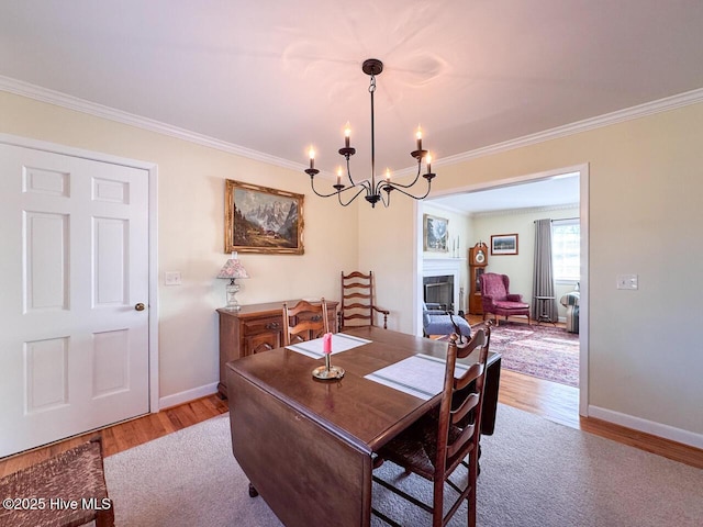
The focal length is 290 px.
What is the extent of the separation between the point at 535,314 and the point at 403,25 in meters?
6.54

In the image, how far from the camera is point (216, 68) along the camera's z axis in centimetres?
178

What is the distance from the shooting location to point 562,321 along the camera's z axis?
244 inches

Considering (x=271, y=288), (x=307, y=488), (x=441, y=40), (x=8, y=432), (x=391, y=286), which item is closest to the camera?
(x=307, y=488)

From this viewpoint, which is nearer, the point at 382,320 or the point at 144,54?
the point at 144,54

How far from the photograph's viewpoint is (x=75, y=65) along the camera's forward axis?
1.76m

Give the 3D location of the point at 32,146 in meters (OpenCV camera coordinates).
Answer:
(-2.18, -0.80, 2.00)

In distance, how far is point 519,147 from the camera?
282 centimetres

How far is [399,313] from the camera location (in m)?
3.83

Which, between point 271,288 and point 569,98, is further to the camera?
point 271,288

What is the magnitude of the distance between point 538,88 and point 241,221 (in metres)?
2.71

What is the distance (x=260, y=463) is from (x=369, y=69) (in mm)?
2172

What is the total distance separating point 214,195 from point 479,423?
9.22 feet

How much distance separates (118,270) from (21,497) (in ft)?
5.46

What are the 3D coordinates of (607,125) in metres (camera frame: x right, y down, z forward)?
(2.07, -1.11, 2.37)

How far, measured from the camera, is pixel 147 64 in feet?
5.75

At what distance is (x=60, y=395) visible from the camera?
6.98 feet

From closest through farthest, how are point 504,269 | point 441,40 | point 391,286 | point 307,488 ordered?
1. point 307,488
2. point 441,40
3. point 391,286
4. point 504,269

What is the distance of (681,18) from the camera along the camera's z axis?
140 cm

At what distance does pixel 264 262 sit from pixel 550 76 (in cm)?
285

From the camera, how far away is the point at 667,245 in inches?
85.4

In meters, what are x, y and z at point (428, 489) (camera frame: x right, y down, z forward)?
(0.44, 1.29, 1.68)

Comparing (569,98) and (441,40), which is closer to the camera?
(441,40)
